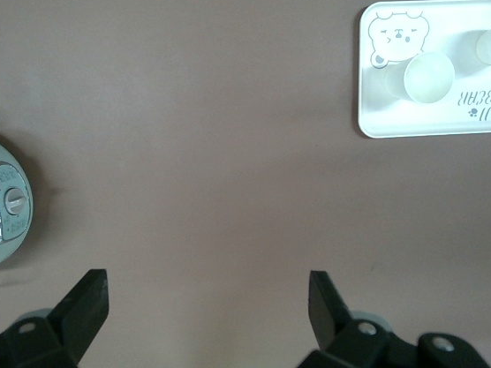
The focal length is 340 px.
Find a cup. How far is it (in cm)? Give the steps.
Position in the image: (422, 78)
Edges: (412, 58), (428, 102)
Size in pixels = √((428 - 412)² + (102 - 58)²) = 47 px
Real size ≈ 7.2 cm
Distance from the camera = focal length × real size / size in pixels = 340 × 7.2 / 47 = 52.1 cm
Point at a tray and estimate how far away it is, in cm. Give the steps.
Position in the image: (448, 27)
Edges: (434, 0), (434, 134)
Size in pixels = 134 - 0 = 134 px
Real size ≈ 22.2 cm
Distance from the camera = focal length × real size / size in pixels = 340 × 22.2 / 134 = 56.3 cm
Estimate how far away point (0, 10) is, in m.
0.542
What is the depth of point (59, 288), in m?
0.627
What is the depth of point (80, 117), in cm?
57.6
